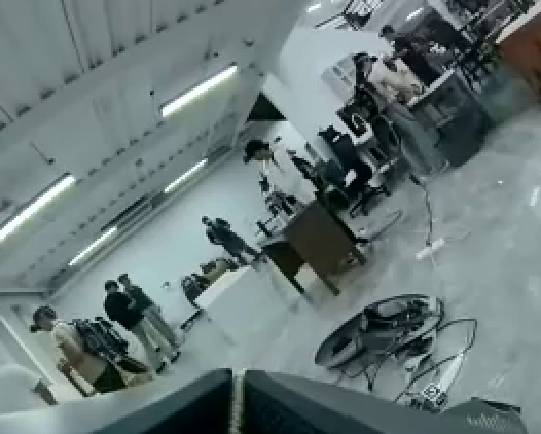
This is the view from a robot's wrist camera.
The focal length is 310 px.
> how far is point [103, 97] from point [103, 132] in real life
Answer in m.
0.65 meters
> how far is point [467, 286] from point [44, 313] in real life
Answer in m.
3.53 meters
> how far is point [293, 7] from point [151, 85] in real life
Answer in m.
2.14 meters
